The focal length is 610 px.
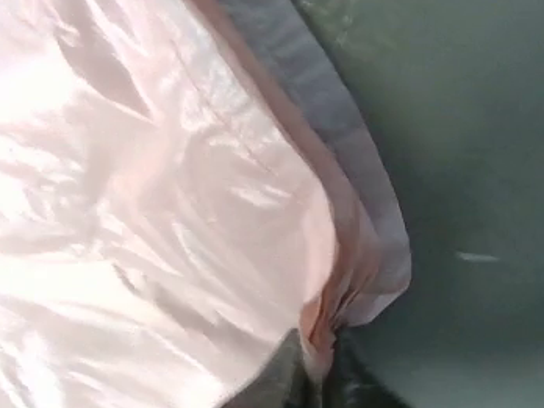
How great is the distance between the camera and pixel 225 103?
12.9cm

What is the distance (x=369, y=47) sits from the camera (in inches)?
4.61

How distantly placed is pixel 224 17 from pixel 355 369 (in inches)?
2.84

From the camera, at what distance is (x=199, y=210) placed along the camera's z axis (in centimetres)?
14.1

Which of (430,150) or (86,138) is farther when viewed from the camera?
(86,138)

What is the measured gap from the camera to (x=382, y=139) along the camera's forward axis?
4.84 inches

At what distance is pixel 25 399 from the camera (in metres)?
0.190

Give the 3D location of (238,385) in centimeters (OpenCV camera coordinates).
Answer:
(-0.9, 4.7, 15.8)

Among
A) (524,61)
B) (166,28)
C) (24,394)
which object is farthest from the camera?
(24,394)

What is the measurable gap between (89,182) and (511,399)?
0.112 meters

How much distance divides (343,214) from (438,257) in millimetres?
23

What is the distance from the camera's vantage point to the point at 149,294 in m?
0.157

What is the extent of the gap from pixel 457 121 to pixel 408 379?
0.065 m

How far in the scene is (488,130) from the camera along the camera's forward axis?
0.115 m

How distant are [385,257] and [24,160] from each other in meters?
0.089

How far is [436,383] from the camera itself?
0.468 feet

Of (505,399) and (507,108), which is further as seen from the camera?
(505,399)

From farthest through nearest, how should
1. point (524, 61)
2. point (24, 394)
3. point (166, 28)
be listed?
1. point (24, 394)
2. point (166, 28)
3. point (524, 61)

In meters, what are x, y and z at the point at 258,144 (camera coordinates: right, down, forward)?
(-0.002, -0.012, 0.130)

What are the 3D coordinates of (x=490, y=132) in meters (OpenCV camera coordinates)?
(0.042, -0.014, 0.115)

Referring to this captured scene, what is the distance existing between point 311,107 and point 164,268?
56mm

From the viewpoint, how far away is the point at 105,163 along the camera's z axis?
14.6cm
